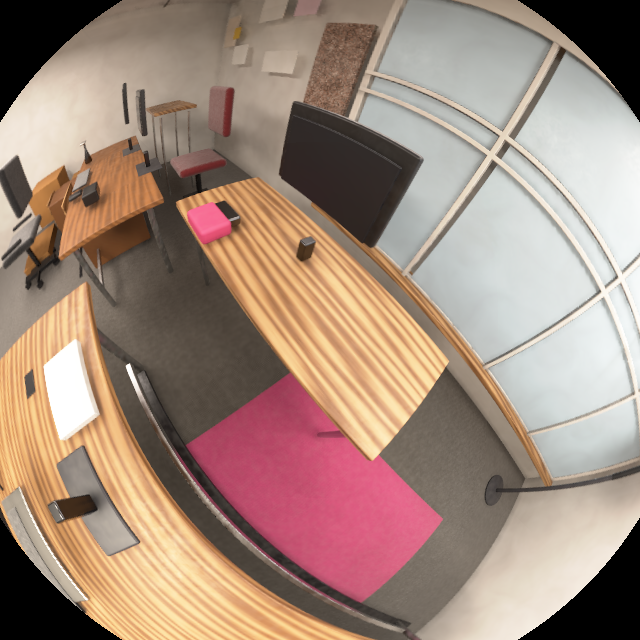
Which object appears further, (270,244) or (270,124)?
(270,124)

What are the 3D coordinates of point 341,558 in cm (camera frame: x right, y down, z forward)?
(13.7, 152.4, 86.5)

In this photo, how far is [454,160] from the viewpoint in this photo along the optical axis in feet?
2.74

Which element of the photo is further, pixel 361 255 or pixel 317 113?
pixel 361 255

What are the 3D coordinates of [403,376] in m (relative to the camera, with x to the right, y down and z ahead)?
(0.307, 0.208, 0.778)

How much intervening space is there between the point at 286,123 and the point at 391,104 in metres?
1.26

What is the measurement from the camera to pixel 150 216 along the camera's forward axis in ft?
3.50

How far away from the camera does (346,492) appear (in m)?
1.12

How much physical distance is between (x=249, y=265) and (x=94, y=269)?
1.96 meters

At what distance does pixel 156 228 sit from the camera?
1169 mm

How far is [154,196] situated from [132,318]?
91.1 cm

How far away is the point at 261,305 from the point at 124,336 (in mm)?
1315

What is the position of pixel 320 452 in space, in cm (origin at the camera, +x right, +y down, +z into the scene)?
(0.3, 81.2, 122.8)

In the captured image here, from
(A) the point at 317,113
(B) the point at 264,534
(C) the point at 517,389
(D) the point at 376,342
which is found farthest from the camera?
(C) the point at 517,389

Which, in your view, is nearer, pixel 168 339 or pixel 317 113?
pixel 317 113

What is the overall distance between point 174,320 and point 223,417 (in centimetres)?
77.2

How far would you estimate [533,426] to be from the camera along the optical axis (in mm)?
1063

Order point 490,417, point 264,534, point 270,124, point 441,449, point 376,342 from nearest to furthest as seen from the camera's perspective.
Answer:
point 376,342 < point 264,534 < point 441,449 < point 490,417 < point 270,124

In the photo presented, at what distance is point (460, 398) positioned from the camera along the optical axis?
1654 millimetres

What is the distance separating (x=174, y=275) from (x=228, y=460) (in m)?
1.44

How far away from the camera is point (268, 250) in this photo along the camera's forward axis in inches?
35.95

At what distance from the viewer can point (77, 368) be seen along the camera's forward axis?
17.19 inches

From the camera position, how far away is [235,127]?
2154 mm
